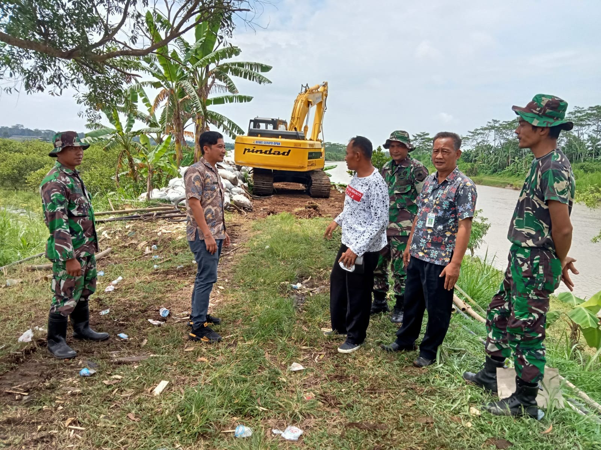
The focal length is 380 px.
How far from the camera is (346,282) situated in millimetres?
3020

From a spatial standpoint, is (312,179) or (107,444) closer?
(107,444)

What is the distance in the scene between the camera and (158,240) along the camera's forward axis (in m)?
6.46

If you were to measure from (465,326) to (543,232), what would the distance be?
183cm

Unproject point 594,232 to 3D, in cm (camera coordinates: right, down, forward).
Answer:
(1136, 30, 1454)

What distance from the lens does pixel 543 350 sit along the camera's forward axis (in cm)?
227

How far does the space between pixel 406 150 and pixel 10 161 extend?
87.7 ft

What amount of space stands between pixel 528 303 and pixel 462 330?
1414 millimetres

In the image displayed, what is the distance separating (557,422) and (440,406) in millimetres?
679

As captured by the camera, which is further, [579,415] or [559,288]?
[559,288]

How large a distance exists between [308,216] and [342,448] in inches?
268

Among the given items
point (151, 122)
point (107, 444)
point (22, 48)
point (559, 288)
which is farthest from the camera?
point (151, 122)

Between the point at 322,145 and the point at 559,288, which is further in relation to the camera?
the point at 322,145

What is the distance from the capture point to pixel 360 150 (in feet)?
9.24

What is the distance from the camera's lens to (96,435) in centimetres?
215

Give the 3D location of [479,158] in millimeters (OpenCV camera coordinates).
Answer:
(21541, -8086, 45375)

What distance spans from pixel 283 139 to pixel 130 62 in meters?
6.76

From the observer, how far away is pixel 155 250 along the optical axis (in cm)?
612

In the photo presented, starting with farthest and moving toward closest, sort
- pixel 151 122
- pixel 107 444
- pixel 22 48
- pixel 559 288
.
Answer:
pixel 151 122, pixel 559 288, pixel 22 48, pixel 107 444

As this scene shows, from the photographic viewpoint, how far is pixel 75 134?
9.49ft

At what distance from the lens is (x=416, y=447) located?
2113mm

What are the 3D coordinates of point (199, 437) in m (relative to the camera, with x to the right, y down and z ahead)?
(-0.59, 1.24, 2.19)

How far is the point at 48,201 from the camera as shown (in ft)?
9.10
